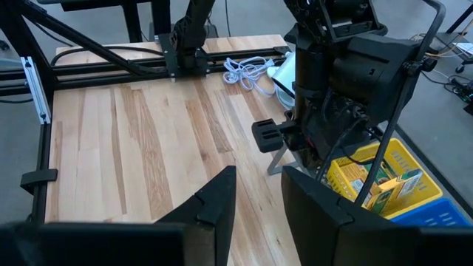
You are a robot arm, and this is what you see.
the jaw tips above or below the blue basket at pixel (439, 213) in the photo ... above
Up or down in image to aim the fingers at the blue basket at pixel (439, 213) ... down
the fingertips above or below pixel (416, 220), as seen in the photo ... above
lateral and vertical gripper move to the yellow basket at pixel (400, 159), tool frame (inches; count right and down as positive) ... (10.9, 5.3)
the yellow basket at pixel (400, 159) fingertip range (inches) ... 16.5
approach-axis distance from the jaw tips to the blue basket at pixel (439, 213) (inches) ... 8.2
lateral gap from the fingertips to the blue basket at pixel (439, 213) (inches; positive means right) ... 12.0
